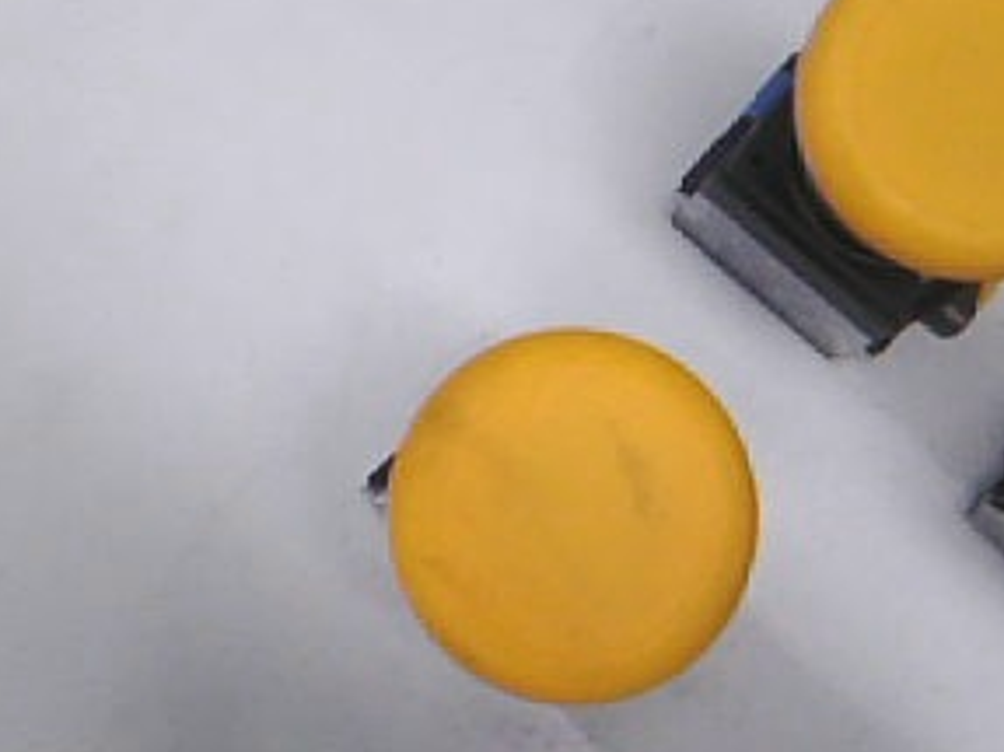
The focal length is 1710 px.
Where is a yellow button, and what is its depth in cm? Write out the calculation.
Location: (575, 487)
Edges: (573, 330), (573, 701)
Apparent size = 701 - 330 = 371 px
True size ≈ 3.7 cm
Distance = focal length × true size / apparent size = 1710 × 3.7 / 371 = 17.1 cm
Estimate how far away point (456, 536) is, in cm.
17.3
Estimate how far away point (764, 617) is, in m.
0.246
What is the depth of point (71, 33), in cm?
25.4
